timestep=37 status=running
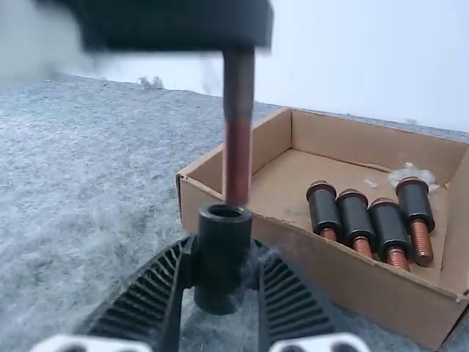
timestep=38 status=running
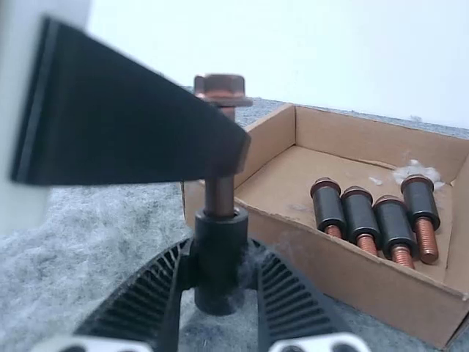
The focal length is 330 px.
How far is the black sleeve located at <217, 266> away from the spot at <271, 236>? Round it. Roughly 0.07 meters
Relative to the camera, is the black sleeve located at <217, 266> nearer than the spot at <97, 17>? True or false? True
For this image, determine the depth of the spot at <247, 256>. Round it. Roughly 0.11 meters
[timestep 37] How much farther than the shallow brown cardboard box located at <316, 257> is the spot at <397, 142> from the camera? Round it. Roughly 0.10 meters
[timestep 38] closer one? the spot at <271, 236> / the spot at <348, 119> The spot at <271, 236>
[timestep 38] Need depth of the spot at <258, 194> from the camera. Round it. Roughly 0.25 meters
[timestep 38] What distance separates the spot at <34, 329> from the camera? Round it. Roughly 0.15 meters
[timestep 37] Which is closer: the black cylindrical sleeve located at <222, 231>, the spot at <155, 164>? The black cylindrical sleeve located at <222, 231>
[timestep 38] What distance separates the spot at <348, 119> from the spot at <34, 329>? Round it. Roughly 0.26 meters
